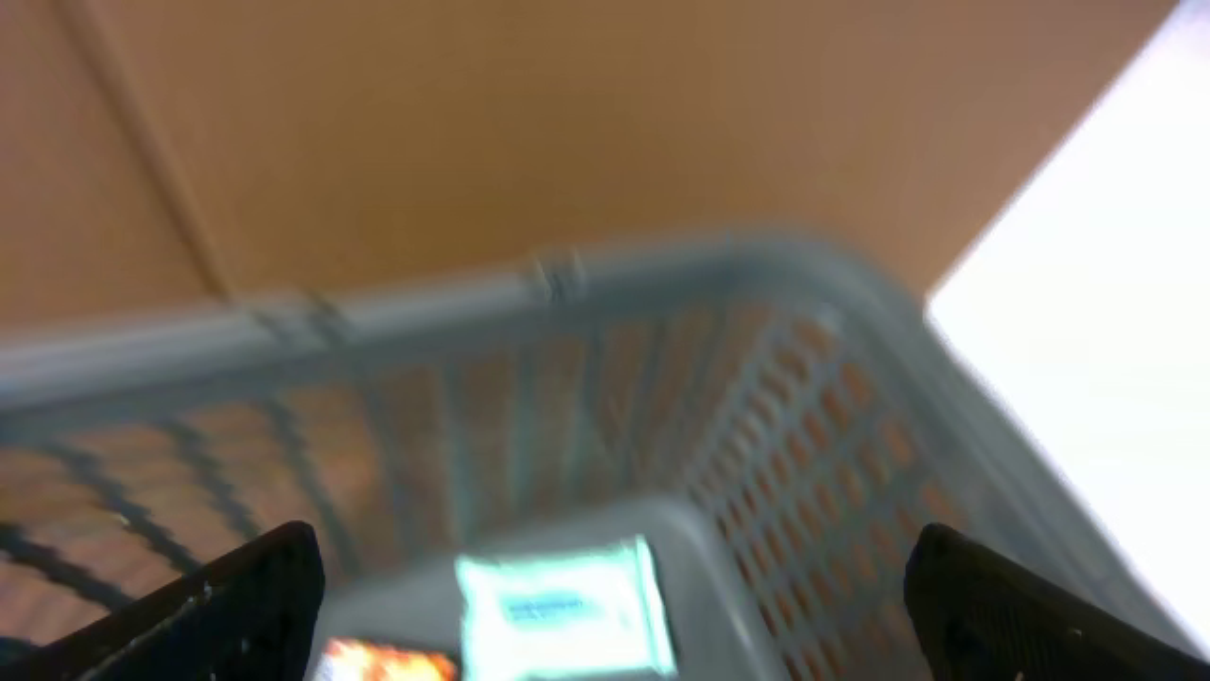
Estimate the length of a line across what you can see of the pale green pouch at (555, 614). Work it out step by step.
Actual span ≈ 12.6 cm
Edge pixels: (464, 621), (662, 606)
Span in the image = sqrt((662 - 464)^2 + (621 - 606)^2) = 199 px
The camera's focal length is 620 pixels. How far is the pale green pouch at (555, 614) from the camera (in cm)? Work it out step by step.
Distance = focal length * actual span / span in the image = 620 * 12.6 / 199 = 39.3 cm
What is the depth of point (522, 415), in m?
0.308
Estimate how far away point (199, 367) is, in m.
0.196
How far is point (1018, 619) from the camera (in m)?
0.070
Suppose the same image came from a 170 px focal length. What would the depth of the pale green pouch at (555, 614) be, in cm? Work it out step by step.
Distance = focal length * actual span / span in the image = 170 * 12.6 / 199 = 10.8 cm
